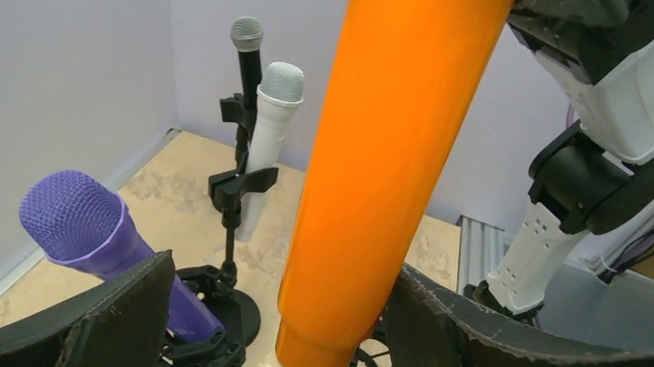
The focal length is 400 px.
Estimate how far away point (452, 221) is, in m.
0.92
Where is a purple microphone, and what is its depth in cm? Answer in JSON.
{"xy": [76, 219], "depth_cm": 20.3}
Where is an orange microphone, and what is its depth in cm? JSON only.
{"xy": [427, 13], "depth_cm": 7.6}
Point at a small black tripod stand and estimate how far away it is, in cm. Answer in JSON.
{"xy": [200, 363], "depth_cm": 30.6}
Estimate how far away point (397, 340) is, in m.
0.12
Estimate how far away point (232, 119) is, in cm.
71.4
